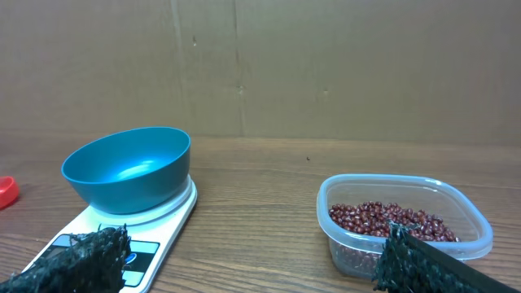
The side of the gripper that the white scale near column 155, row 225 is on is the left.
From the hand's current position, the light blue bowl near column 127, row 153 is to the left.
Looking down the gripper's axis, the fingertips are behind the white scale near column 155, row 225 by 19.6 cm.
